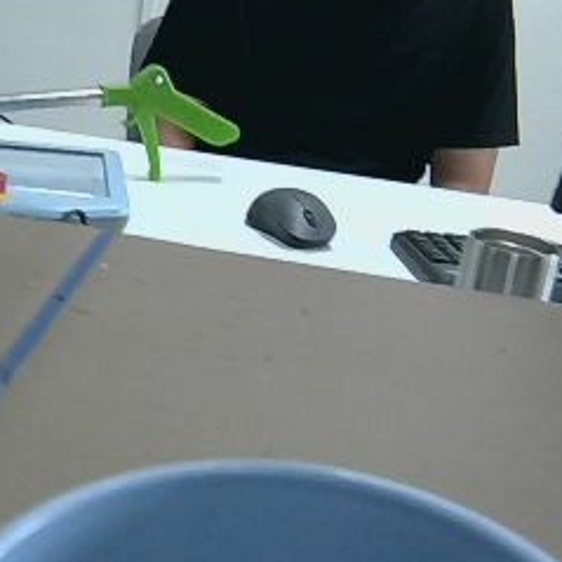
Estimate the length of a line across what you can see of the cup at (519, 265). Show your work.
Real span ~ 6.9 cm
Edge pixels: (461, 254), (556, 273)
Span in the image = sqrt((556 - 461)**2 + (273 - 254)**2) = 97 px
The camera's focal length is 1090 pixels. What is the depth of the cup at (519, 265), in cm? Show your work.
Depth = focal length * real span / span in the image = 1090 * 6.9 / 97 = 77.5 cm
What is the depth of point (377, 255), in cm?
95.7
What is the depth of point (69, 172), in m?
1.074
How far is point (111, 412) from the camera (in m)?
0.504
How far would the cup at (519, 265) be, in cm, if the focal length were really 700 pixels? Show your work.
Depth = focal length * real span / span in the image = 700 * 6.9 / 97 = 49.8 cm
